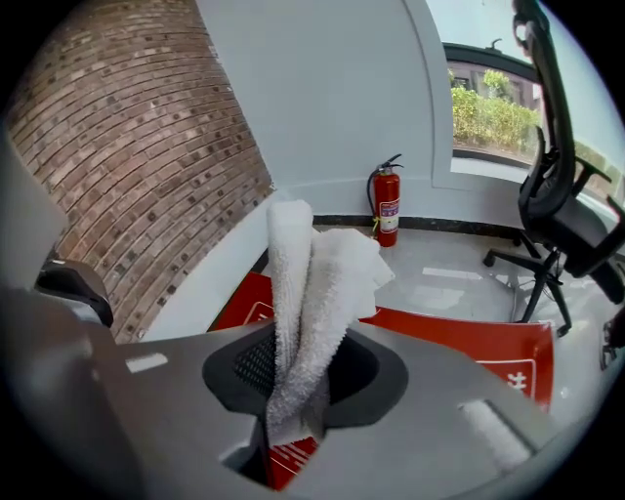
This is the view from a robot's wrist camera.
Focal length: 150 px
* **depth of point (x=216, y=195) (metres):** 0.727
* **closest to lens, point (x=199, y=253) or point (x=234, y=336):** point (x=234, y=336)
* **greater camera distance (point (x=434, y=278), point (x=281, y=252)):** point (x=434, y=278)
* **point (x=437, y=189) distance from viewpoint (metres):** 0.628
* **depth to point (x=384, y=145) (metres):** 0.621
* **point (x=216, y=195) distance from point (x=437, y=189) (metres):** 1.223
